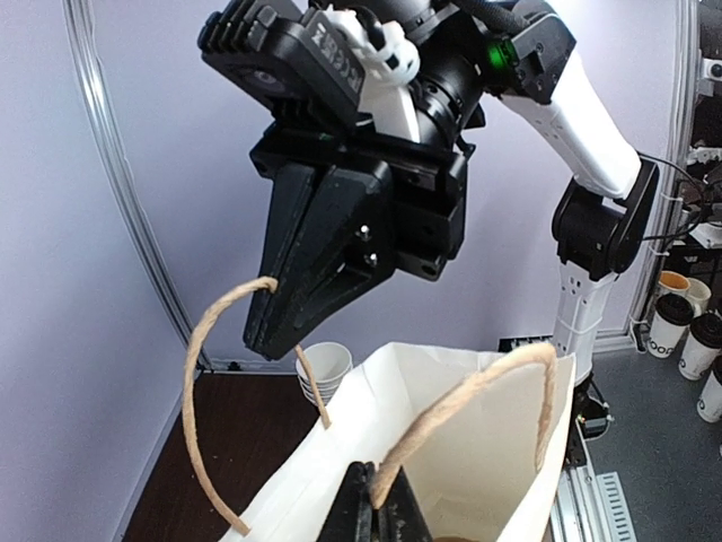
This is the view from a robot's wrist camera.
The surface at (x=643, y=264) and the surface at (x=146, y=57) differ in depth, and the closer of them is the surface at (x=146, y=57).
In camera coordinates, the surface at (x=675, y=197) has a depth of 52 cm.
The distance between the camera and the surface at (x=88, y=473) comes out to 47 cm.
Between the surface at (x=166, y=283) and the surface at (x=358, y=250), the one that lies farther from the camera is the surface at (x=166, y=283).
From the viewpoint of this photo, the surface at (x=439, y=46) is 19 cm away.
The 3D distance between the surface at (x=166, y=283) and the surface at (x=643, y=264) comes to 100 cm.
